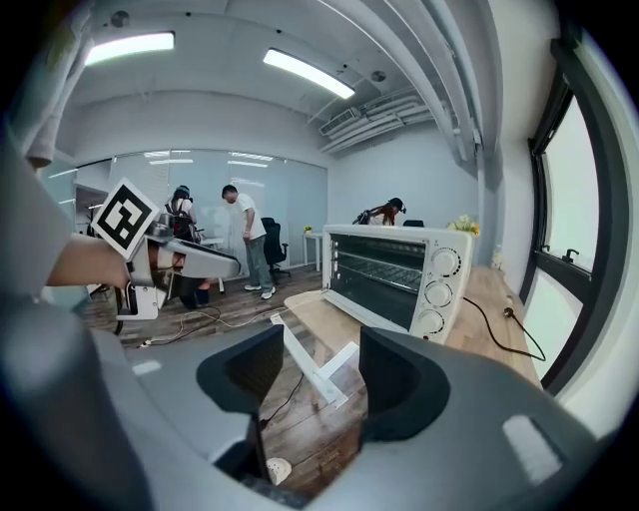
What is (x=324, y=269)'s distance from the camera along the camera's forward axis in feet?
1.793

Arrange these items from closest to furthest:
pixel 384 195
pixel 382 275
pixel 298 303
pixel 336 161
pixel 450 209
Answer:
pixel 382 275, pixel 298 303, pixel 450 209, pixel 384 195, pixel 336 161

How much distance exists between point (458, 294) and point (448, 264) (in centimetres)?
5.9

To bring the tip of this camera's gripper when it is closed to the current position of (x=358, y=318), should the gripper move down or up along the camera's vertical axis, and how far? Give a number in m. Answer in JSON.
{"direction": "down", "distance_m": 0.132}

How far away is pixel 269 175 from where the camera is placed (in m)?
2.590

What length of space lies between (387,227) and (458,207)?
7.259 feet

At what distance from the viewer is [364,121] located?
200.8cm

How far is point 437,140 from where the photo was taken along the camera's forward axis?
5.262ft

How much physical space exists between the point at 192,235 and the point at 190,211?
27.7 centimetres

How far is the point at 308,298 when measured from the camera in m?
0.541

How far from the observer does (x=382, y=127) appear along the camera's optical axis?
6.473ft

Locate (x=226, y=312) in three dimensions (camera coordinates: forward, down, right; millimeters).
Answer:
(1526, 718, -1132)

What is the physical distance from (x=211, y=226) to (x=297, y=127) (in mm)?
2582

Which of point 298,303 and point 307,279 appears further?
point 307,279

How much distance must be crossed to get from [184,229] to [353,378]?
1.998 metres

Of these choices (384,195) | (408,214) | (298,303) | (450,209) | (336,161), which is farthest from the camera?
(336,161)

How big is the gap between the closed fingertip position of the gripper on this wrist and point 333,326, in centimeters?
31.7

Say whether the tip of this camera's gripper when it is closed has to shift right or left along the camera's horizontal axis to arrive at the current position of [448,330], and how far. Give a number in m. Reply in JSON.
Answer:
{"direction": "right", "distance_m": 0.259}

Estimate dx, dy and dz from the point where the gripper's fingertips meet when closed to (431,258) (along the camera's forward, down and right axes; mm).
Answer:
(137, -40, 212)

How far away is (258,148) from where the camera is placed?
229.4 centimetres

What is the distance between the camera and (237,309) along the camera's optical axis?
1602mm

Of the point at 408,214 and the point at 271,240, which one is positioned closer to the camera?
the point at 408,214

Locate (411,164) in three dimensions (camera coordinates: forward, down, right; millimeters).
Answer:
(2014, -1425, 1450)

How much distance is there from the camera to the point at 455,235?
20.4cm

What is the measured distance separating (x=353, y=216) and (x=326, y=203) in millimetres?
782

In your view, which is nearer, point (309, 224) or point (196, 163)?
point (196, 163)

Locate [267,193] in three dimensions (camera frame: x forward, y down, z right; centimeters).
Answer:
(264.9, -112.3, -104.5)
